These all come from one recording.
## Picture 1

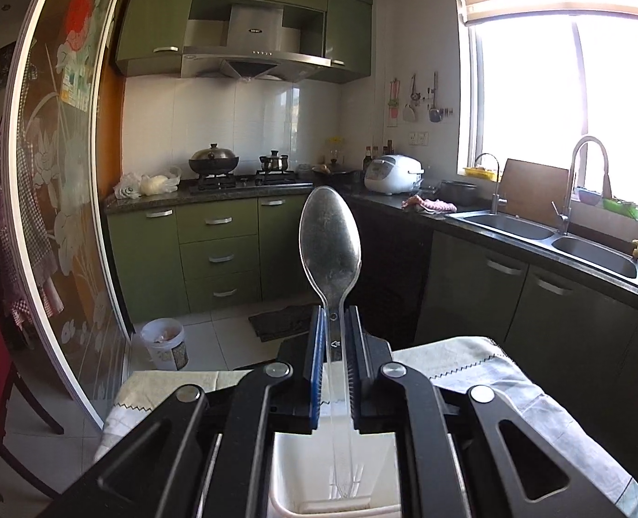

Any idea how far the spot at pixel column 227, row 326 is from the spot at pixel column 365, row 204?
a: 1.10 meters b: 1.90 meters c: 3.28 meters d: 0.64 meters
a
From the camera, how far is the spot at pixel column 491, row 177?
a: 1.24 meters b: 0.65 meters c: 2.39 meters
a
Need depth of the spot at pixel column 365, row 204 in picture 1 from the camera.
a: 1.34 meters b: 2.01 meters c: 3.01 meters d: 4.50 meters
a
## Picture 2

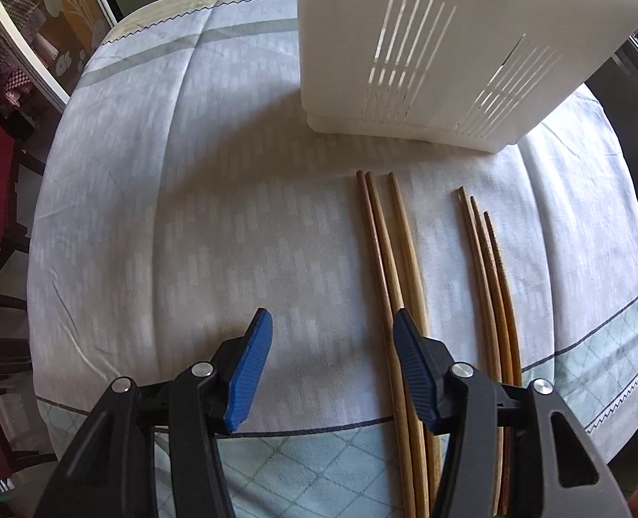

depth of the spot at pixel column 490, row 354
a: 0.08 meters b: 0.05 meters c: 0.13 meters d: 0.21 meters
c
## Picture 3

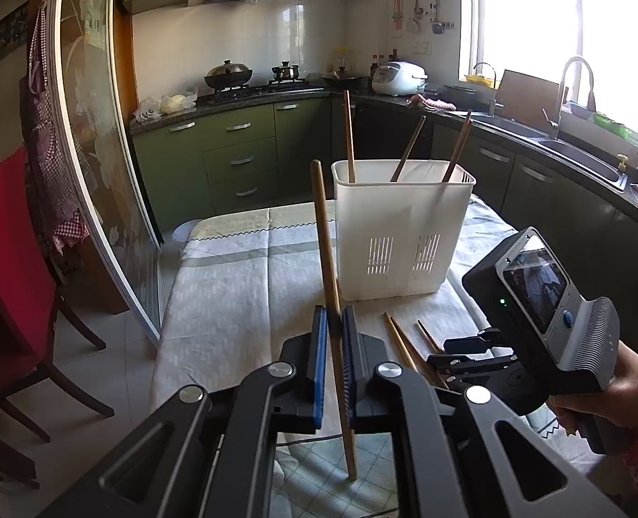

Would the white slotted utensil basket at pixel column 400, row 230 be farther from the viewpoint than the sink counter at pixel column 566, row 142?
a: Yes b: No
b
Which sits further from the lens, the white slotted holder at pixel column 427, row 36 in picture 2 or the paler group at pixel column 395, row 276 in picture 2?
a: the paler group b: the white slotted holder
a
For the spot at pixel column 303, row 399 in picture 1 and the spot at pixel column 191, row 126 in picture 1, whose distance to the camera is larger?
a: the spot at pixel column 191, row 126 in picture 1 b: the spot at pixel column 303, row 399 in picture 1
a
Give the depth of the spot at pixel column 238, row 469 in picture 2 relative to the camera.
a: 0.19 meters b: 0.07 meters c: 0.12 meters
c
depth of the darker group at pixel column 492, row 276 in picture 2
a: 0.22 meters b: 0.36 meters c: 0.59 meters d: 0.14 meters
d
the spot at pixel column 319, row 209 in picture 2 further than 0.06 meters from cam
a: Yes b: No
a
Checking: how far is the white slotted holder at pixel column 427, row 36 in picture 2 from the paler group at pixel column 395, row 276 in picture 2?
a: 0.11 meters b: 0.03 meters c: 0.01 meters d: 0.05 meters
a
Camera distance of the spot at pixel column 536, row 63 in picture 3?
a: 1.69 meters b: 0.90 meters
b
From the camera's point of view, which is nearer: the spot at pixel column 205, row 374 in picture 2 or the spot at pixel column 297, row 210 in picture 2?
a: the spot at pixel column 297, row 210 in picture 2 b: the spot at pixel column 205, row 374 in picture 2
b
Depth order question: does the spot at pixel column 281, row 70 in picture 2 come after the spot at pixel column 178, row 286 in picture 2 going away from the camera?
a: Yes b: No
a
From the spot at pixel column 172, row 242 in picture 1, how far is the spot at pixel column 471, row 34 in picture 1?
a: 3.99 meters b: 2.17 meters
b
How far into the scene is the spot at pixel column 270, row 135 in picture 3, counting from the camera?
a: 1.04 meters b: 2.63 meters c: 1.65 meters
c
